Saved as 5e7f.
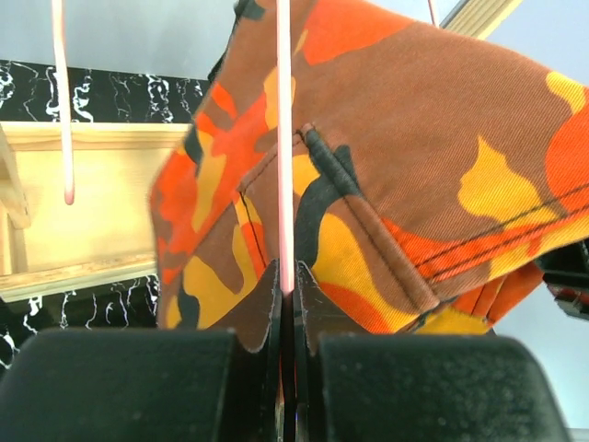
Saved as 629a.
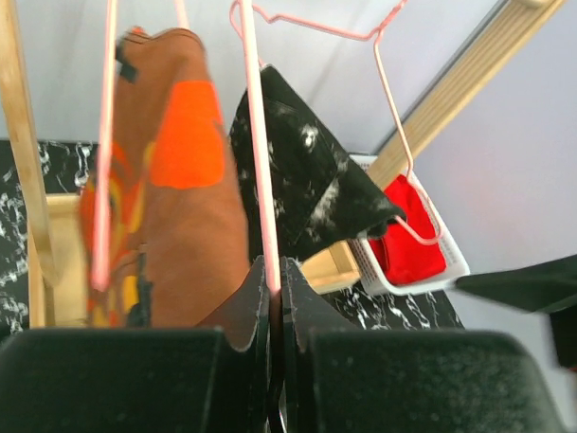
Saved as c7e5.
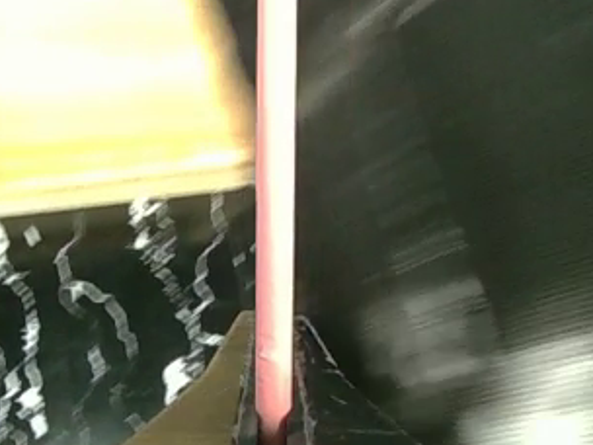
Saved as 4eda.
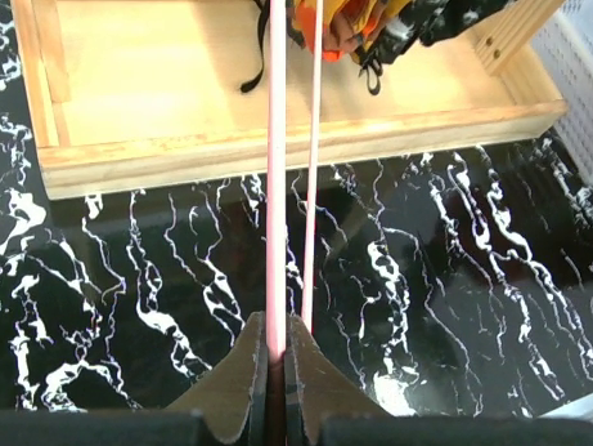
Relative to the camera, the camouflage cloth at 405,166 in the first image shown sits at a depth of 14.5 cm.
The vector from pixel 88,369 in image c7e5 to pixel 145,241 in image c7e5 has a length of 8.9 cm.
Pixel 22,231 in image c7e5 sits 45.1 cm from the camera.
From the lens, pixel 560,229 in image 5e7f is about 11.2 cm away.
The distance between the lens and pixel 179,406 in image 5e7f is 3.0 cm.
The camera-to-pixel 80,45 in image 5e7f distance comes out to 59.4 cm.
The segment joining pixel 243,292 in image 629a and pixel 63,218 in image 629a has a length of 63.2 cm.
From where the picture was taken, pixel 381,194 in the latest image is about 52.5 cm away.
